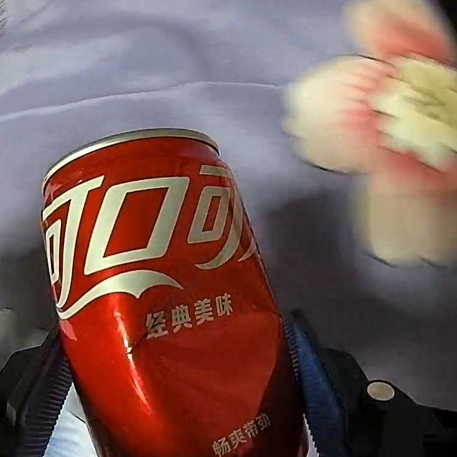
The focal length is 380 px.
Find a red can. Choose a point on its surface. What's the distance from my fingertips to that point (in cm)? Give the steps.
Where the fingertips would meet: pixel (186, 326), depth ≈ 12.9 cm
Red can: pixel (173, 337), depth ≈ 8.4 cm
Forward = object depth - fingertip depth = 8.4 - 12.9 = -4.5 cm
Right of the fingertips ≈ -0.3 cm
Down from the fingertips ≈ -1.0 cm
Straight-line distance = √(forward² + right² + down²) = √((-4.5)² + (-0.3)² + (-1.0)²) = 4.6 cm
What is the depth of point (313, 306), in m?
0.168
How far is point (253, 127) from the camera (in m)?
0.210
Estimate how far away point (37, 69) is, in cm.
31.3
